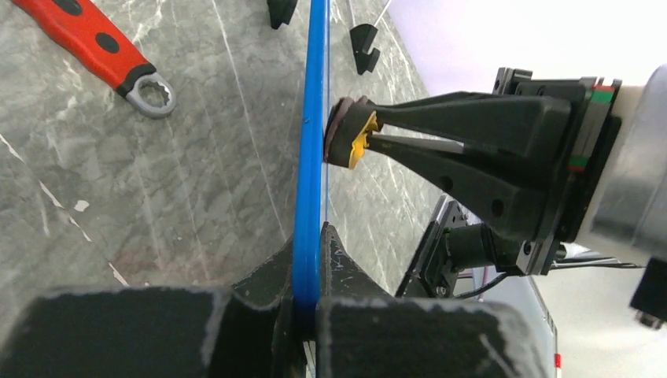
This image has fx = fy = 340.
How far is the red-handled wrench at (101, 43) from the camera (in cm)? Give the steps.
Actual size ~ 3.5 cm
Edges: (82, 66), (116, 27)
Size in the image = sqrt((116 - 82)**2 + (66 - 27)**2) = 52 px
Distance = focal length * actual size / size in the image = 340 * 3.5 / 52 = 22.9 cm
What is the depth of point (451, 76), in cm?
66.0
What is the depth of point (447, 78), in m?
0.668
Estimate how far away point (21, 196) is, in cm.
17.9
